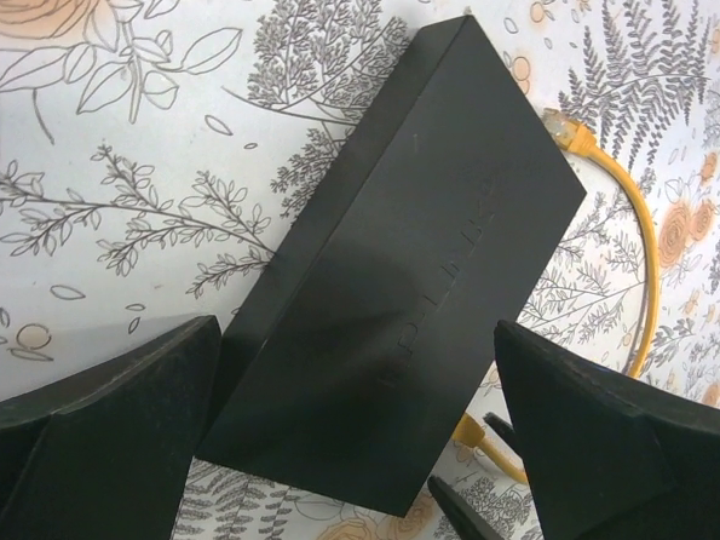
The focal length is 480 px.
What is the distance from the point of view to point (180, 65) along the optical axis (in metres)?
0.130

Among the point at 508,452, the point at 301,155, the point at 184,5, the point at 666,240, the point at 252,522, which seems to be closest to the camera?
the point at 184,5

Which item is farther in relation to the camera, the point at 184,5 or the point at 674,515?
the point at 184,5

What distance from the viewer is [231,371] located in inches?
5.50

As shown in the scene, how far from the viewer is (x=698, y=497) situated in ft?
0.197

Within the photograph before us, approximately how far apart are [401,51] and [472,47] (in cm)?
2.7

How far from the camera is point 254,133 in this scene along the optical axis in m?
0.146

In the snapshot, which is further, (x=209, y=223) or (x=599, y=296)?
(x=599, y=296)

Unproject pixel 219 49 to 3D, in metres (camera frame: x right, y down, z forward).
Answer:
(-0.040, -0.063, 0.135)

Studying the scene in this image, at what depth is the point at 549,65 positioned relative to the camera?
0.696 feet

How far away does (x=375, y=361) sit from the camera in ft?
0.528

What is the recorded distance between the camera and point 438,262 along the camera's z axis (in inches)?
6.55

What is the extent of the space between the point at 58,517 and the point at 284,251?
9.5cm

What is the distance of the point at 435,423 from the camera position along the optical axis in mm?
186

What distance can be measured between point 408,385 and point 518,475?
131 millimetres

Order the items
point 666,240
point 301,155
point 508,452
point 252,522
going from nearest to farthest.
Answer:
point 301,155 → point 252,522 → point 508,452 → point 666,240

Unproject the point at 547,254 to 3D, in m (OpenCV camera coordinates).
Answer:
(0.080, -0.006, 0.202)

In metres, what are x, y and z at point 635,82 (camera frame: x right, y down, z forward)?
(0.148, -0.100, 0.252)

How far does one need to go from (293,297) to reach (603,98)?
0.200 m

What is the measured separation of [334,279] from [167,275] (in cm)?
5.0

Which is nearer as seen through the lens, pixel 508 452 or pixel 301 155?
pixel 301 155

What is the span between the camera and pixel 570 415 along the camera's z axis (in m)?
0.096

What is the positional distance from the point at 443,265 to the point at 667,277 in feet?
0.802
